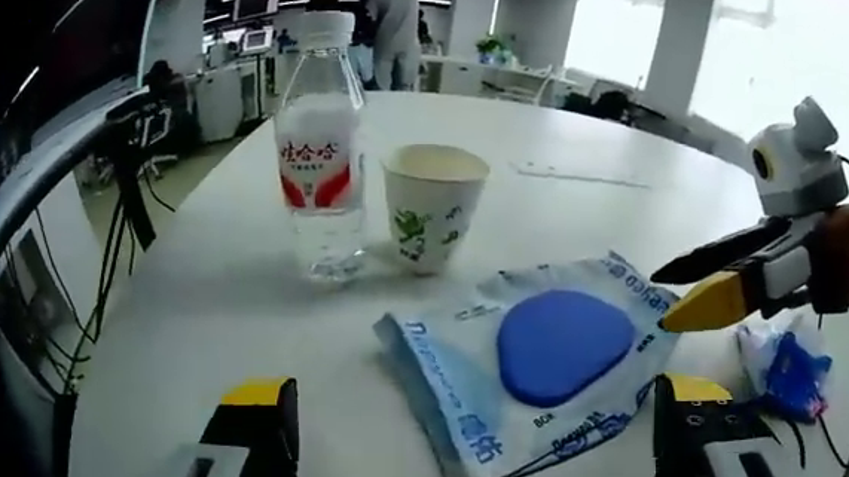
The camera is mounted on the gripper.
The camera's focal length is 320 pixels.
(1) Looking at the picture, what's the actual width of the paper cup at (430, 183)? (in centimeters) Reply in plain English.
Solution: 5.8 centimetres
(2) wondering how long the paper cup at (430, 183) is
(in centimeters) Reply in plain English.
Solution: Roughly 9.7 centimetres.
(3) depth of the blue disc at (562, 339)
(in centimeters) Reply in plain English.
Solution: It's 18.8 centimetres away.
